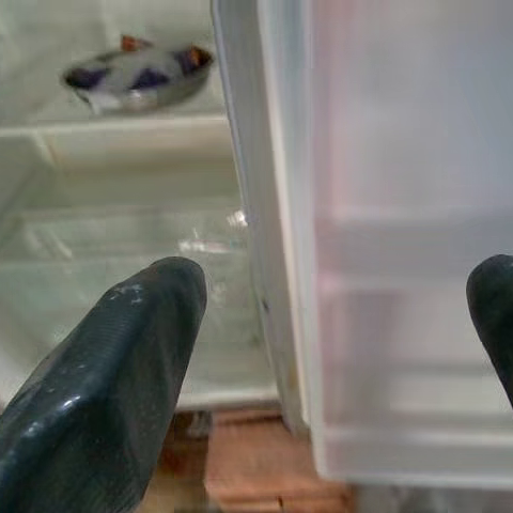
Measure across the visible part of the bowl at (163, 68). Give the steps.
Real size ≈ 14.9 cm
Edge pixels: (81, 98), (209, 53)
Size in pixels = √((209 - 81)² + (98 - 53)²) = 136 px
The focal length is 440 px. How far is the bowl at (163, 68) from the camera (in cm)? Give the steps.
Depth = focal length × real size / size in pixels = 440 × 14.9 / 136 = 48.2 cm
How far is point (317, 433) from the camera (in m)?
0.478
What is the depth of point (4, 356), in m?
0.634
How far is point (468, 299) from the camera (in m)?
0.105
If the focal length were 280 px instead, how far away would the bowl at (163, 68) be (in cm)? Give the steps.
Depth = focal length × real size / size in pixels = 280 × 14.9 / 136 = 30.7 cm
